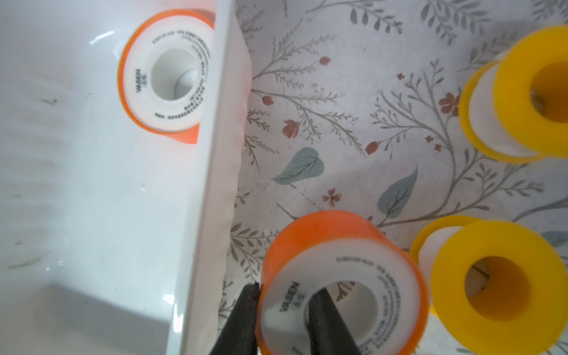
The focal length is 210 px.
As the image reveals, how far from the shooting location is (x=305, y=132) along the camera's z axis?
14.0 cm

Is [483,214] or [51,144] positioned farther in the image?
[51,144]

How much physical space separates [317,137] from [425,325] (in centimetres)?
10.2

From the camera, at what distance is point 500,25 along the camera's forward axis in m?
0.126

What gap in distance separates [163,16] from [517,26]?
0.211m

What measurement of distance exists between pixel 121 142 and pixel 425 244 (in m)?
0.213

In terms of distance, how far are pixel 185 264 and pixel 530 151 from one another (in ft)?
0.563

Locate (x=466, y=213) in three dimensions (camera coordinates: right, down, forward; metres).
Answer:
(0.105, 0.019, 0.123)

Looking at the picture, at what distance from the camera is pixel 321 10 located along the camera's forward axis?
0.143 meters

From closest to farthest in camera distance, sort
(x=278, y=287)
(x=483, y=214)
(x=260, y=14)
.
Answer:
(x=278, y=287), (x=483, y=214), (x=260, y=14)

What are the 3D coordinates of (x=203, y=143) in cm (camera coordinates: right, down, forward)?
(-3.0, -1.2, 7.9)

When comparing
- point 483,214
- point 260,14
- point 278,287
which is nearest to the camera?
point 278,287

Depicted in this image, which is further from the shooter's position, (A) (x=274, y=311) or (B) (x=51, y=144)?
(B) (x=51, y=144)

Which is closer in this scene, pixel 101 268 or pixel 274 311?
pixel 274 311

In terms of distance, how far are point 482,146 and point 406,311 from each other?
0.330 feet

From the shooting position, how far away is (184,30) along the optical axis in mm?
128

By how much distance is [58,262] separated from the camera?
0.159m

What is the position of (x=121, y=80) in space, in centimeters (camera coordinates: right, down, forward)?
(-10.1, -5.6, 13.1)

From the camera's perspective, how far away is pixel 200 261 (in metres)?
0.082

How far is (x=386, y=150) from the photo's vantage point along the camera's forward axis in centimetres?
13.2

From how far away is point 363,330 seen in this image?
8.7 cm

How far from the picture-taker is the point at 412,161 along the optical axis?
0.129 meters

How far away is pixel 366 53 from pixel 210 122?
0.372ft
